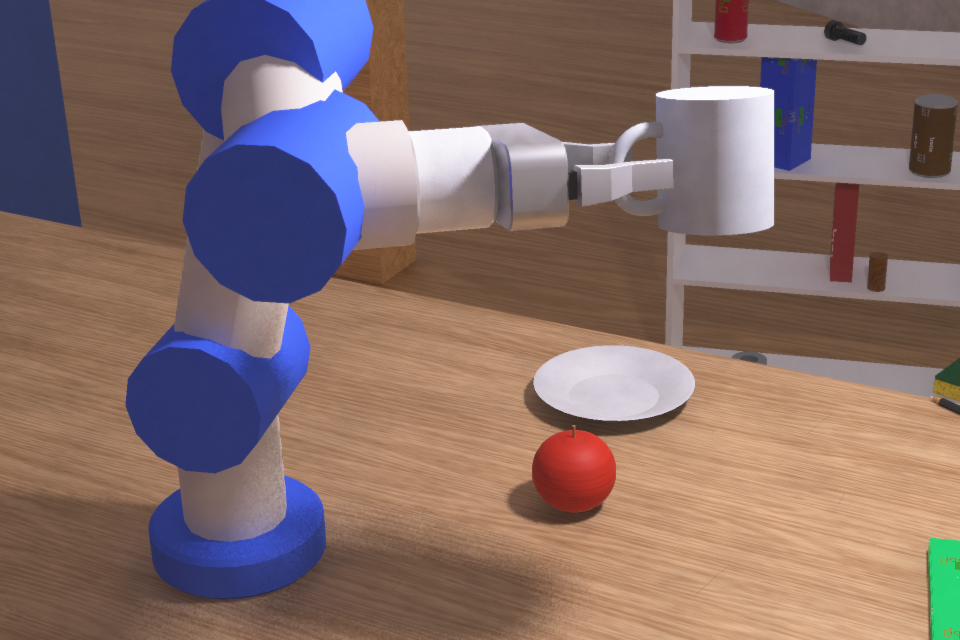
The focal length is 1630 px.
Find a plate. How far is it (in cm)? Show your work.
Position in the image: (614, 383)
Opposite edges: (534, 384), (694, 384)
Size in pixels = 694 - 534 = 160 px
Physical size: about 14.3 cm
Distance = focal length * physical size / size in pixels = 1630 * 14.3 / 160 = 145.7 cm
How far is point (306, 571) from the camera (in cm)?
122.5
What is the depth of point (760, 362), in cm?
289.6
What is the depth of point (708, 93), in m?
1.046
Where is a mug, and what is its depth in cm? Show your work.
Position in the image: (710, 160)
Opposite edges: (690, 88), (690, 234)
Size in pixels = 234 - 88 = 146 px
Physical size: about 9.4 cm
Distance = focal length * physical size / size in pixels = 1630 * 9.4 / 146 = 104.9 cm
